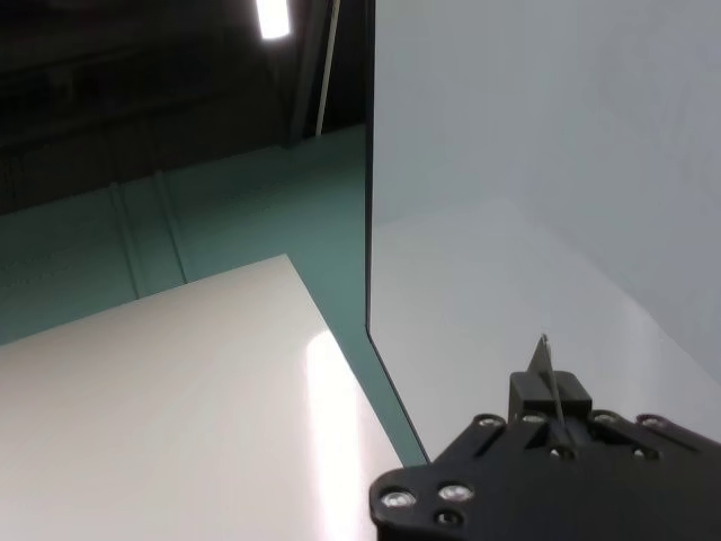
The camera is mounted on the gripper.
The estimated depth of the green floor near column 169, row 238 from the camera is 2.04m.
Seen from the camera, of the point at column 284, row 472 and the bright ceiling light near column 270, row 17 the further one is the bright ceiling light near column 270, row 17.
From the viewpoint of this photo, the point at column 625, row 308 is 0.36m away.
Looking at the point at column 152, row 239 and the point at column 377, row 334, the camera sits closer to the point at column 377, row 334.
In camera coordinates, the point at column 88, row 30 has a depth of 2.01m.
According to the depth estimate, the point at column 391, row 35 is 0.57m from the camera.
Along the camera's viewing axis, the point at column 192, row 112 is 2.26m out.
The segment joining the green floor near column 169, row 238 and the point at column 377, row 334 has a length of 1.25m.
